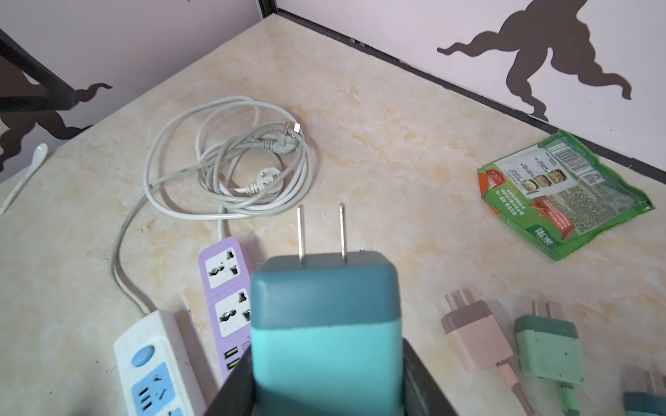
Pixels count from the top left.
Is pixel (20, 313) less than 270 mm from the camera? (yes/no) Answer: No
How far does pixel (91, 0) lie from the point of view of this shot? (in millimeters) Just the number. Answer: 473
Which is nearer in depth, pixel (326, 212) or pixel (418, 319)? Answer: pixel (418, 319)
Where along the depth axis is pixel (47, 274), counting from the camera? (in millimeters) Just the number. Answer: 367
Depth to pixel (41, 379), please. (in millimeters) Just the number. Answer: 303
